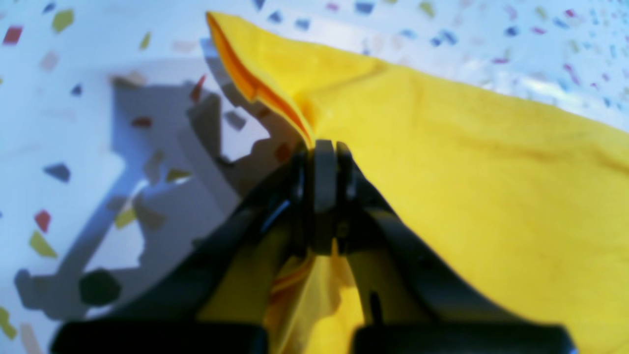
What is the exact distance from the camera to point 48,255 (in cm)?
9.9

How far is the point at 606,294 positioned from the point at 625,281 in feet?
0.061

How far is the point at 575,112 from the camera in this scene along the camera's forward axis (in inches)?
7.33

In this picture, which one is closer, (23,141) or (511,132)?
(23,141)

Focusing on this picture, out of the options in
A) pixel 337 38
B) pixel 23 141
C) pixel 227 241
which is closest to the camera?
pixel 227 241

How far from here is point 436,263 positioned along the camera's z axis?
2.53 inches

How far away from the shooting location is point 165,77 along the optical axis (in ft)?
0.393

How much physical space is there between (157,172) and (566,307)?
22.9cm

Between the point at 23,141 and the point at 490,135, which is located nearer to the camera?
the point at 23,141

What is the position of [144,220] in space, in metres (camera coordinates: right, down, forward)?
(-0.072, 0.017, 0.109)

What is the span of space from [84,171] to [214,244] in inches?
3.14

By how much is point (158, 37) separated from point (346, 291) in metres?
0.144

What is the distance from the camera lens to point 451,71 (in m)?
0.162

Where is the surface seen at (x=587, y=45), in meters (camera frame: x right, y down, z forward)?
(0.212, -0.106, 0.206)

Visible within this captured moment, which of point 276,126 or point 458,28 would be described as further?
point 458,28

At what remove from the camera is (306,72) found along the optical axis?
13.1 centimetres

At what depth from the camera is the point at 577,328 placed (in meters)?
0.151

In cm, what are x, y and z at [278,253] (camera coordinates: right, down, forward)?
(-1.4, 2.5, 9.1)

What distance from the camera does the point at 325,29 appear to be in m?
0.145

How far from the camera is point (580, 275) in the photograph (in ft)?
0.518

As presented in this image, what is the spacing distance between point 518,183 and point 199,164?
174 millimetres

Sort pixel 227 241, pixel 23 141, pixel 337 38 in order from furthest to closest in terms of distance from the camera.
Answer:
1. pixel 337 38
2. pixel 23 141
3. pixel 227 241

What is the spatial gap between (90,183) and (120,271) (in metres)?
0.038
